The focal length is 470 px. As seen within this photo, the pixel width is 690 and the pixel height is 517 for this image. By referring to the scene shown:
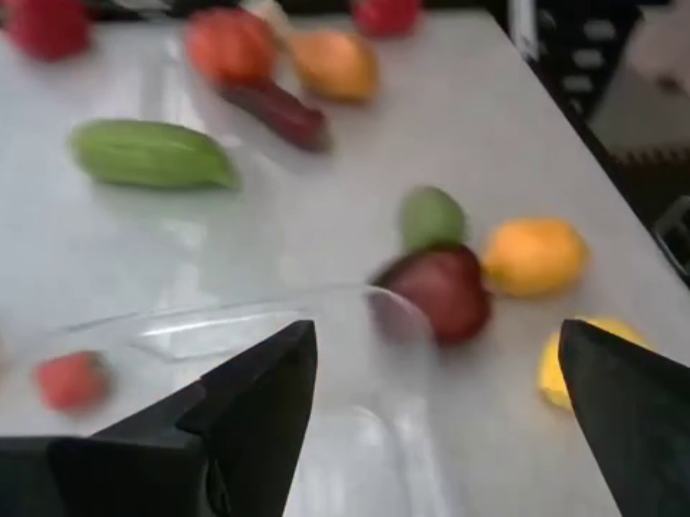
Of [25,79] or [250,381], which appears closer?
[250,381]

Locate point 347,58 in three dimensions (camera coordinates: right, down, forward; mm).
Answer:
(3, -181, 422)

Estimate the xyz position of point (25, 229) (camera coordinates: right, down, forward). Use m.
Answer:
(-0.234, -0.022, 0.368)

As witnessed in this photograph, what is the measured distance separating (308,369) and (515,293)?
251 mm

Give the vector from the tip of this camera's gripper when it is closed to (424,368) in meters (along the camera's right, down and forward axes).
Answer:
(0.029, 0.050, 0.187)

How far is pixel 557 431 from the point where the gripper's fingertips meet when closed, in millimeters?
210

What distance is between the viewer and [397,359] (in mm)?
299

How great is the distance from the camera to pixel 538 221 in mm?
306

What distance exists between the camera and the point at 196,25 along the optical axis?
0.45 m

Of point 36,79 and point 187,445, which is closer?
point 187,445

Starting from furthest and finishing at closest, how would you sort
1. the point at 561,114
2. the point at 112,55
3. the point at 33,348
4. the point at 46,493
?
the point at 112,55, the point at 561,114, the point at 33,348, the point at 46,493

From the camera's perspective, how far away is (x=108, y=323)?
318mm

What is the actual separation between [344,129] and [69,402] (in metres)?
0.30

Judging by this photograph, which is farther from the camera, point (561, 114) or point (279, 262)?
point (561, 114)

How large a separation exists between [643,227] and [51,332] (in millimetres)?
446

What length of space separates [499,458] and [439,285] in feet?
0.35

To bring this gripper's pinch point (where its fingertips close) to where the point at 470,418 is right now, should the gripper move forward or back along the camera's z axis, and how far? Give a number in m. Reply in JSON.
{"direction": "forward", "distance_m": 0.166}

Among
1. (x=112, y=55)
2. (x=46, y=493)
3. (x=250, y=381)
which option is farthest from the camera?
(x=112, y=55)

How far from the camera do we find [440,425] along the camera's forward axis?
10.70 inches

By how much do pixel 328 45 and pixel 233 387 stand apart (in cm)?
41.3

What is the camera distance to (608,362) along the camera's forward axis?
0.259 feet

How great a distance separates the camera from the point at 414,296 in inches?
10.55

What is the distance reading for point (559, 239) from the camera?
29.8 centimetres

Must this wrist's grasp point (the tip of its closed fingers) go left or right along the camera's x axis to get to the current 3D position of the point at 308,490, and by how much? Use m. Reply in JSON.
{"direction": "left", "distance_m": 0.041}

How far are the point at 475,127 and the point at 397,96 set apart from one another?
8.7 cm

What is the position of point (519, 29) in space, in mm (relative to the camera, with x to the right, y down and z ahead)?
(212, -278, 543)

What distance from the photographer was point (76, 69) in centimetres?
49.6
